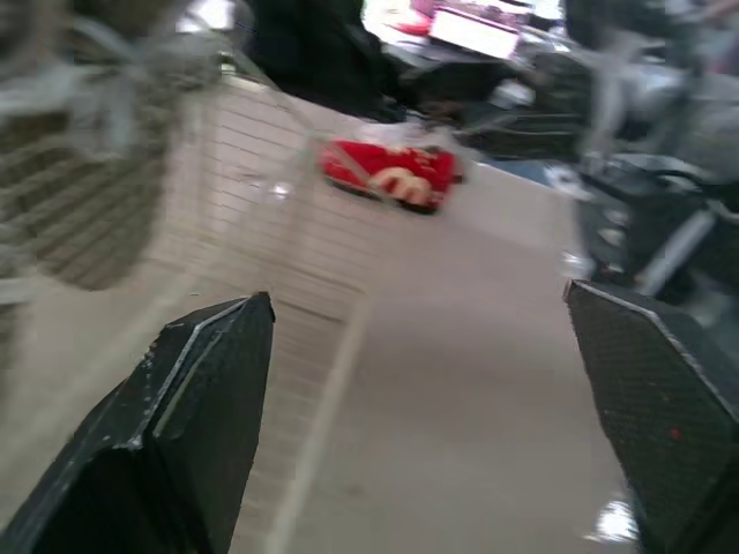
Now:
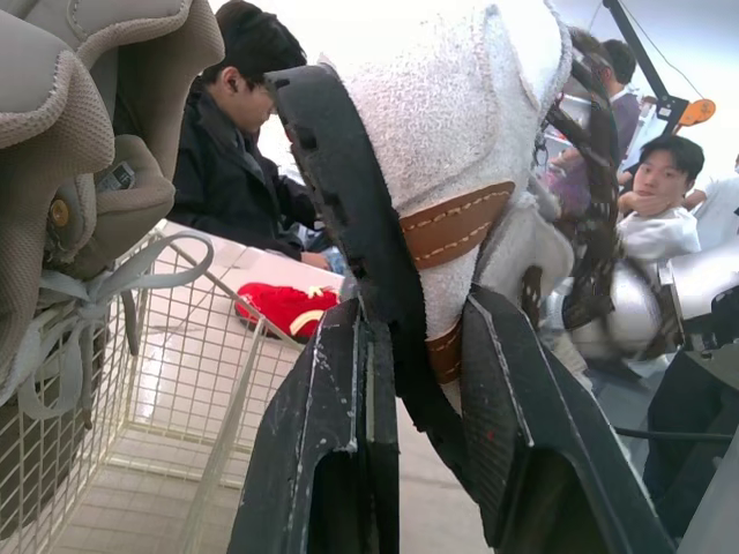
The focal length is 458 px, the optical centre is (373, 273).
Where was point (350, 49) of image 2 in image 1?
out of view
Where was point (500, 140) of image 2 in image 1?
out of view
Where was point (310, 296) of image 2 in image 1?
[395, 153]
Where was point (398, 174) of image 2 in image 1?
out of view
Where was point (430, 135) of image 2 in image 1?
out of view
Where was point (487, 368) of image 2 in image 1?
on the gripper
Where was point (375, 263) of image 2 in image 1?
moved
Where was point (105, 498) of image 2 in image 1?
[190, 297]
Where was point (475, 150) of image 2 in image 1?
out of view
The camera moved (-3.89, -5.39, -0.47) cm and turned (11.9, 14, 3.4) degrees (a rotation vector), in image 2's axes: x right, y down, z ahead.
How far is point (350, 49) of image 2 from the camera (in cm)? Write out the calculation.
In image 1: out of view, so can't triangulate
Depth ≈ 8.1 cm
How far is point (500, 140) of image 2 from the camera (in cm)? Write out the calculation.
In image 1: out of view, so can't triangulate
Depth ≈ 8.6 cm
